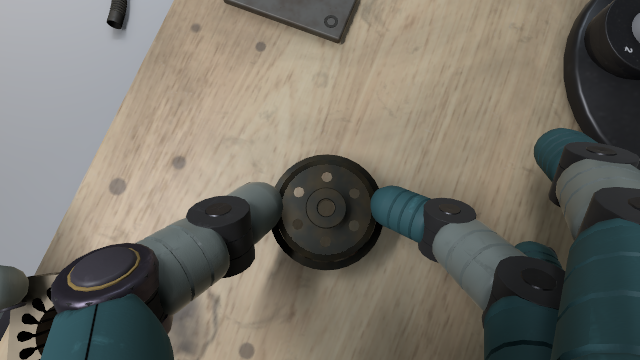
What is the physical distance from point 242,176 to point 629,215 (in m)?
0.231

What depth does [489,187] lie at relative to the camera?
0.264 m

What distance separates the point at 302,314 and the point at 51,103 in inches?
57.05

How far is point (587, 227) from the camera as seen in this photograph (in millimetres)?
104

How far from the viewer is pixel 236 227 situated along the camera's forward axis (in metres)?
0.157

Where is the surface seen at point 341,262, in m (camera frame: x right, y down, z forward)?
(0.014, 0.053, 0.209)

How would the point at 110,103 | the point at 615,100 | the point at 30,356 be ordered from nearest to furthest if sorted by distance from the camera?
the point at 30,356 < the point at 615,100 < the point at 110,103

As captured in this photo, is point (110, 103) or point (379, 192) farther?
point (110, 103)

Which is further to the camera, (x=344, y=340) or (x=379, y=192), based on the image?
(x=344, y=340)

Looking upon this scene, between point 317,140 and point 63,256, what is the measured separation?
0.221 m

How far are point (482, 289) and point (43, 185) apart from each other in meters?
1.495

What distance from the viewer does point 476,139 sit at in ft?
0.888

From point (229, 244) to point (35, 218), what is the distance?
1.400m

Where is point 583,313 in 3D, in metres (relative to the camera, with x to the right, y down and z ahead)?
(0.055, 0.028, 0.069)

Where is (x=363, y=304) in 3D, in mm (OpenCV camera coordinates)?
(33, 95, 252)

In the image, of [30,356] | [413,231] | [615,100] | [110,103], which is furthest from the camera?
[110,103]

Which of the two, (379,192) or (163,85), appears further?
(163,85)

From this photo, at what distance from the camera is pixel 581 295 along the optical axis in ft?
0.243

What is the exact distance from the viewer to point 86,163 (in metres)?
1.194

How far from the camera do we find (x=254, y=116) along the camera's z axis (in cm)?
27.5

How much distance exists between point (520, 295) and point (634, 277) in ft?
0.160

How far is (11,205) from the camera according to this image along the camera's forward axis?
3.848 ft

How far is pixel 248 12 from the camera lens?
290 millimetres
